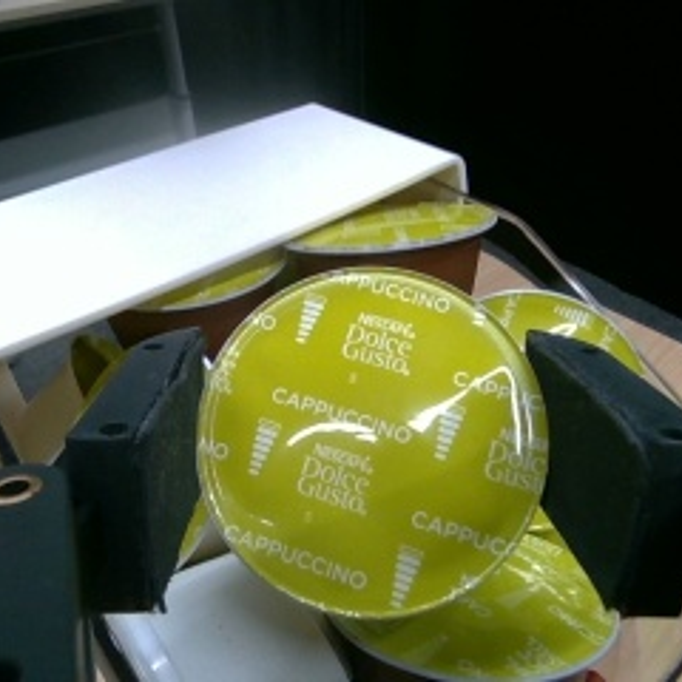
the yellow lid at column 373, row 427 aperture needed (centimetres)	5
